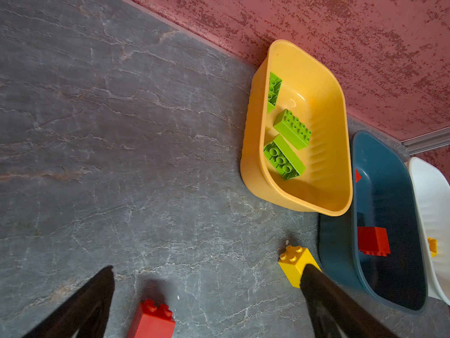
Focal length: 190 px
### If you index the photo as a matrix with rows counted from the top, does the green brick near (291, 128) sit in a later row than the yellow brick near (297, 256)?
no

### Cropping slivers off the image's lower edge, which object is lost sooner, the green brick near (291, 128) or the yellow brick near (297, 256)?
the yellow brick

